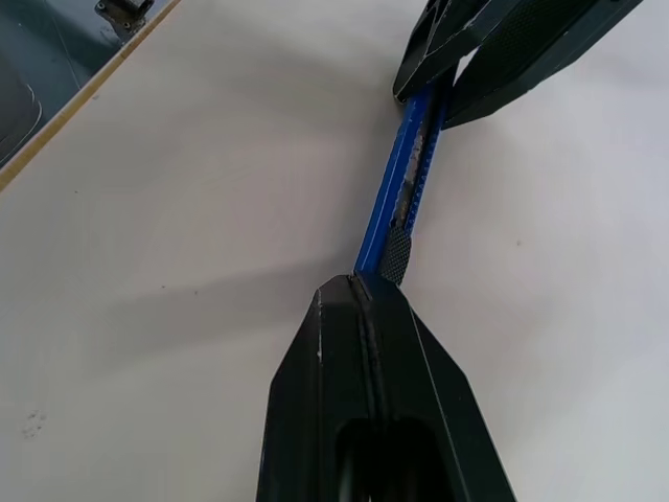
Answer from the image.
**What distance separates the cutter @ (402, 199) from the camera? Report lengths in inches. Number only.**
4.5

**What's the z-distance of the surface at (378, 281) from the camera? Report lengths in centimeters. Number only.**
8.2

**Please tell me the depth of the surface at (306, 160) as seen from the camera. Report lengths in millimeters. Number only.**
122

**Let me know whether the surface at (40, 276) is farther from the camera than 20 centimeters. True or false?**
false

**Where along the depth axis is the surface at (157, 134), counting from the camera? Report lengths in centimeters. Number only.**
10.7

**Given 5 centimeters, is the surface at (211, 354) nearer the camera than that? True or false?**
false

